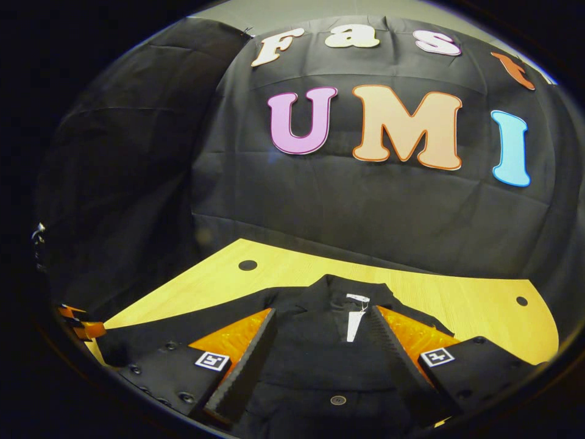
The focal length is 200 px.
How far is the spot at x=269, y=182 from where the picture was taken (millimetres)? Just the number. 810
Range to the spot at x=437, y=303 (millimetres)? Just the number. 342
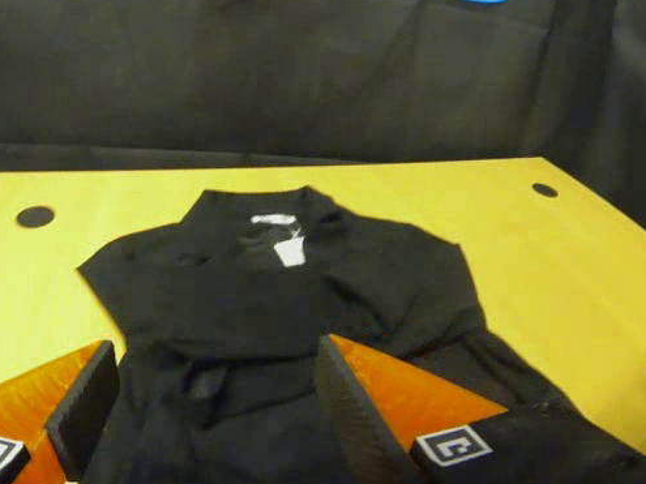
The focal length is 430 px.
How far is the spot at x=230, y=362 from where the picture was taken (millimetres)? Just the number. 294
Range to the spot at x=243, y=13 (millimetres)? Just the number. 567
